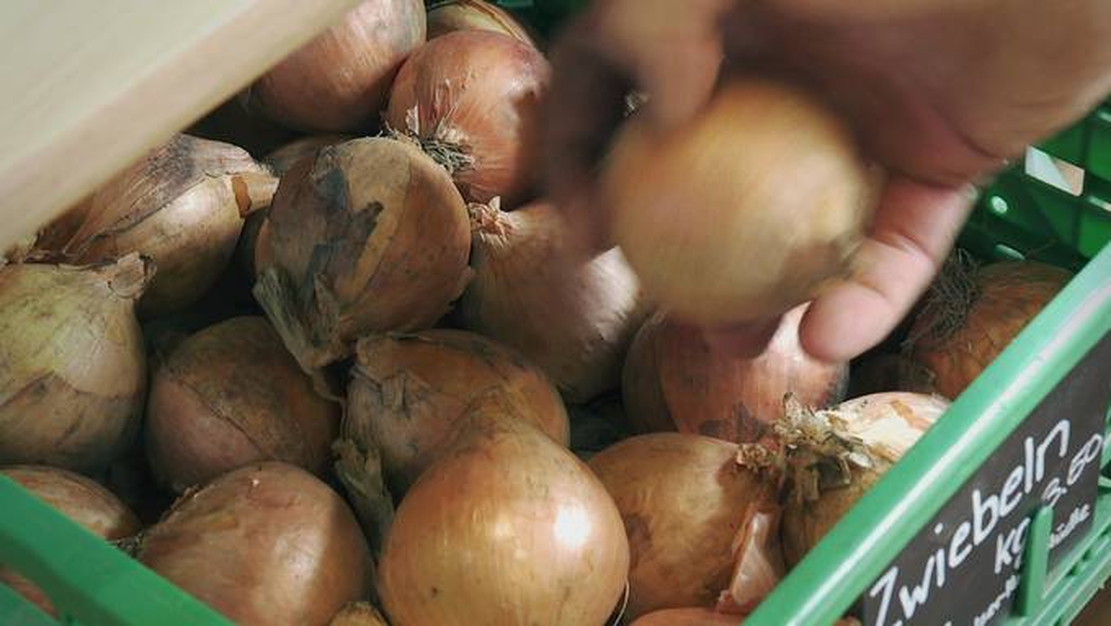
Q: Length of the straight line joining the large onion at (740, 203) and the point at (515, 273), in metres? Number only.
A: 0.277
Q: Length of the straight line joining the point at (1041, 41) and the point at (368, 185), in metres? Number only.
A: 0.320
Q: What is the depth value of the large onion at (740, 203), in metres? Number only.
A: 0.635
